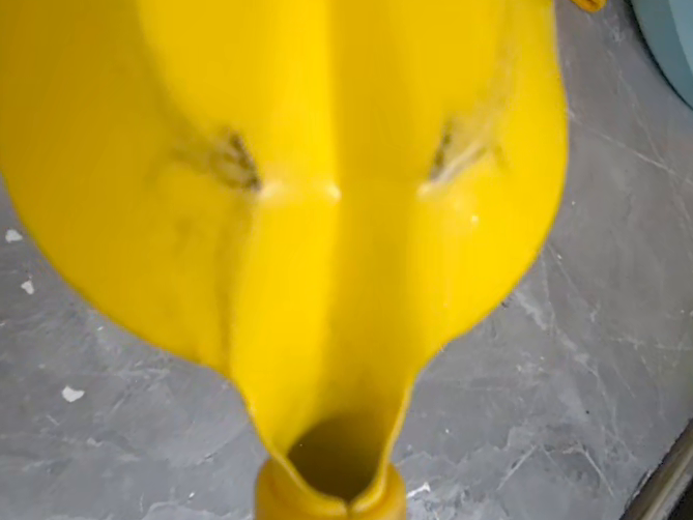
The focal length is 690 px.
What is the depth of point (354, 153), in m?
0.067
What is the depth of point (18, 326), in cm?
23.9
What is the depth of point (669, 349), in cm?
37.4
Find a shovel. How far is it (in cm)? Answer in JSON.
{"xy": [276, 84], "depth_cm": 6.4}
